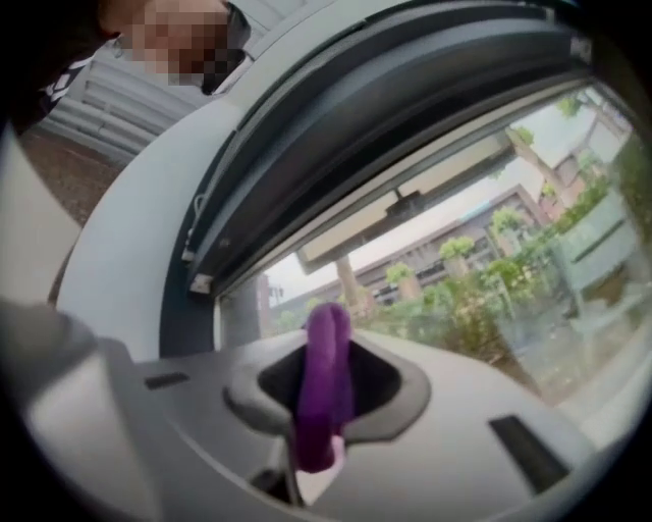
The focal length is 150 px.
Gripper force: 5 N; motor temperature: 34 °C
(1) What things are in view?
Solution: There is a purple object, a grey and black frame, a window, plants, buildings, and part of a person with a blurred face.
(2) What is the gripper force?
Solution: 5 N
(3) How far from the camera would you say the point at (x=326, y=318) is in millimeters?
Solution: 90 mm
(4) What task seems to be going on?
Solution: The task isn't clear from this one photo, though something may be being handled near the window.
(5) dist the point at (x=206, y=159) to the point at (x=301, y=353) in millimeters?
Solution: 748 mm
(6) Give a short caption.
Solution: Fisheye view beside a window
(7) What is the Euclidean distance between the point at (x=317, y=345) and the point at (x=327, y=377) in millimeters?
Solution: 20 mm
